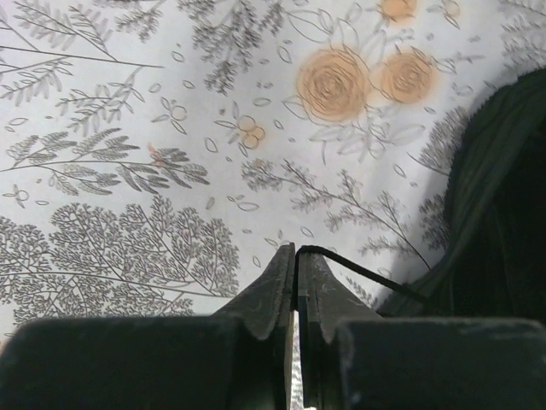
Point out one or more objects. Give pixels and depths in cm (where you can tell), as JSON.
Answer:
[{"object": "shoe", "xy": [532, 213], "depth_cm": 13.0}, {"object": "lace", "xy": [357, 271]}]

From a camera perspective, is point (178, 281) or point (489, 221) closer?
point (489, 221)

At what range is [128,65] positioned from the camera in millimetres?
202

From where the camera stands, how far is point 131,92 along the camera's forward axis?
0.204 metres

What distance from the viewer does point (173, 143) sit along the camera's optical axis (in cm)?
20.6

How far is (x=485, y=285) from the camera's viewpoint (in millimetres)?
141

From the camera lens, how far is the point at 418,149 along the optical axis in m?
0.200

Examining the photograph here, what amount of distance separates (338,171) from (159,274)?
0.117m

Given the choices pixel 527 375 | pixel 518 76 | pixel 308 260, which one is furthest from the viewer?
pixel 518 76

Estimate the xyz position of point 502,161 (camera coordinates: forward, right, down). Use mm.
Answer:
(142, 94, -18)

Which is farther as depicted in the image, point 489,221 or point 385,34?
point 385,34

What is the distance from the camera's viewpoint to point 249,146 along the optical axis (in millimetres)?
204

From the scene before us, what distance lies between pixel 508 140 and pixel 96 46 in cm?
20.7

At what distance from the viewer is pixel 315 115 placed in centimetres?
20.1

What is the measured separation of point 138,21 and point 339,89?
11.2 centimetres

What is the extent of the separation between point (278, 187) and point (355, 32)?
94 millimetres

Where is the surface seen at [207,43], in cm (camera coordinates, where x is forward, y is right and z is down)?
(19.9, -3.4, -8.5)

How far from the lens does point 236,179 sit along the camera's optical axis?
0.207 metres
